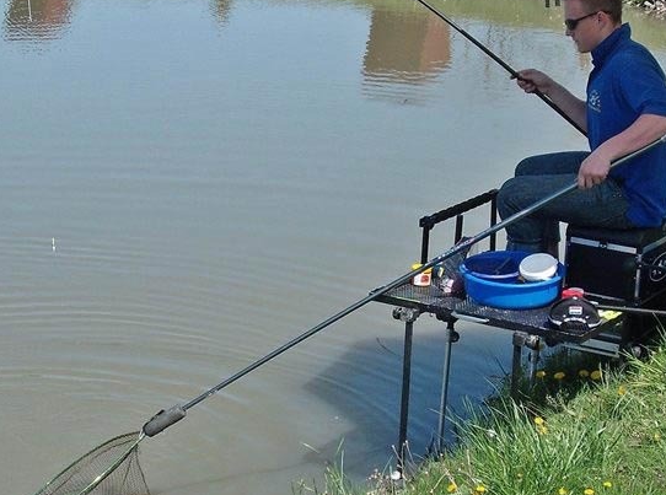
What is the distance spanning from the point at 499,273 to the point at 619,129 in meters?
0.69

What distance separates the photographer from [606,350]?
5.11 metres

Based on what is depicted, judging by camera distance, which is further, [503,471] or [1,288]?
[1,288]

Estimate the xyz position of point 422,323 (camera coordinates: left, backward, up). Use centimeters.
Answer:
(-46, -690, -40)

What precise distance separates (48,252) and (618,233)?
422cm

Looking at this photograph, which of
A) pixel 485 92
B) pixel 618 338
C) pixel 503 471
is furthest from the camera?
pixel 485 92

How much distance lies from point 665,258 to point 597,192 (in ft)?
1.28

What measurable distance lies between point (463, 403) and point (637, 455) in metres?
1.73

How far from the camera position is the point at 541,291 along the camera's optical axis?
15.2 feet

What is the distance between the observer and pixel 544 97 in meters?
5.47

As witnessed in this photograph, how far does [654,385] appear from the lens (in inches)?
183

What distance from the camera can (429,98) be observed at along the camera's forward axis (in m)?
12.8

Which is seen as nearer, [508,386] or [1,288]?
[508,386]

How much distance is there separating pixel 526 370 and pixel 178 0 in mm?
16132

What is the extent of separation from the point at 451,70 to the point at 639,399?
10.4 meters

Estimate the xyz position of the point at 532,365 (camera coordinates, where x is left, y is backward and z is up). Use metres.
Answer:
(-0.84, -5.59, -0.50)

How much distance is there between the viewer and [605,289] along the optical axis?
4.86 meters

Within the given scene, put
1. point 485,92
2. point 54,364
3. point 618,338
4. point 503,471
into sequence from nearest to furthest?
1. point 503,471
2. point 618,338
3. point 54,364
4. point 485,92

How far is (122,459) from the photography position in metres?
4.72

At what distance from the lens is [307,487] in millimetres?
5256

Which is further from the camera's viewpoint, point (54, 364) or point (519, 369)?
point (54, 364)

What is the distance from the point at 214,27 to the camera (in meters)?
17.7

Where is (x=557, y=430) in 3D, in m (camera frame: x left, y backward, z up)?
(-0.74, -4.39, -0.61)
